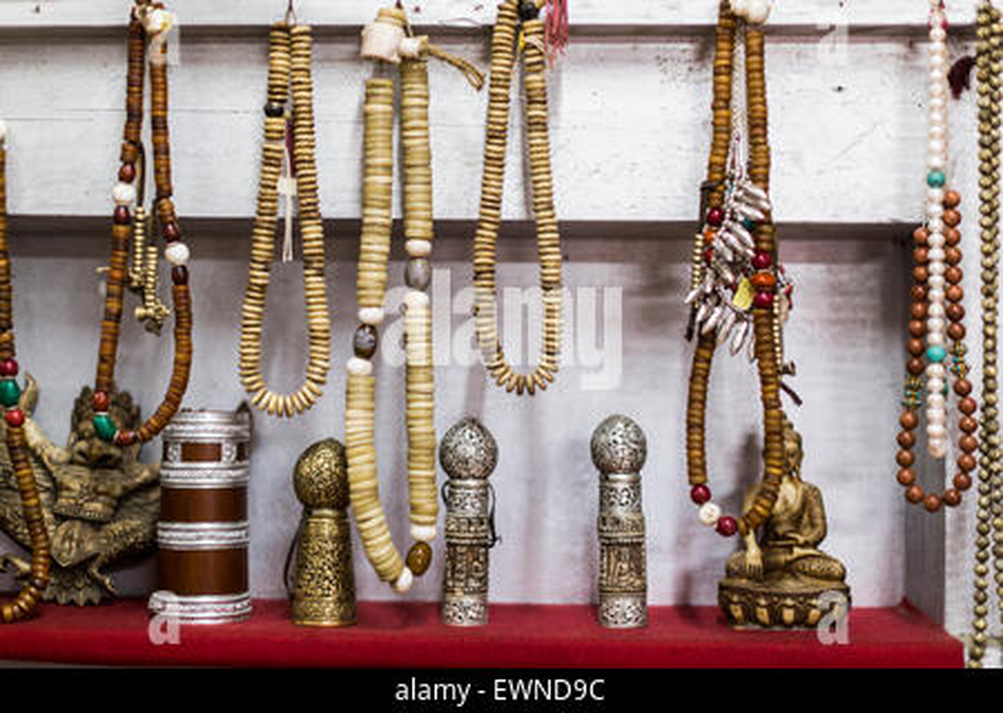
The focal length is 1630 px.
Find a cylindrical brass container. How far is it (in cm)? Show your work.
Position in the image: (203, 518)
Endpoints: (199, 622), (208, 411)
Size in the image = sqrt((208 - 199)**2 + (622 - 411)**2) = 211 px
Actual size ~ 10.5 cm
Depth = focal length * actual size / size in the image = 1630 * 10.5 / 211 = 81.1 cm
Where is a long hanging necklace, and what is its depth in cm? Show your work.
Position in the image: (268, 219)
Endpoints: (281, 415), (290, 14)
Size in the image = sqrt((290 - 281)**2 + (415 - 14)**2) = 401 px
Actual size ~ 19.7 cm
Depth = focal length * actual size / size in the image = 1630 * 19.7 / 401 = 80.1 cm
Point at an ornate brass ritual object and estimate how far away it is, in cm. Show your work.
Position in the image: (620, 524)
Endpoints: (618, 417), (625, 627)
Size in the image = sqrt((625 - 618)**2 + (627 - 417)**2) = 210 px
Actual size ~ 10.4 cm
Depth = focal length * actual size / size in the image = 1630 * 10.4 / 210 = 80.7 cm
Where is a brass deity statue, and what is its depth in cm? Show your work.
Position in the image: (785, 558)
Endpoints: (776, 627), (799, 433)
Size in the image = sqrt((799 - 776)**2 + (627 - 433)**2) = 195 px
Actual size ~ 9.7 cm
Depth = focal length * actual size / size in the image = 1630 * 9.7 / 195 = 81.1 cm
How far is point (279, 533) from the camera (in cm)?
88.9
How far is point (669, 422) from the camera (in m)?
0.881
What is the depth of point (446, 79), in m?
0.819
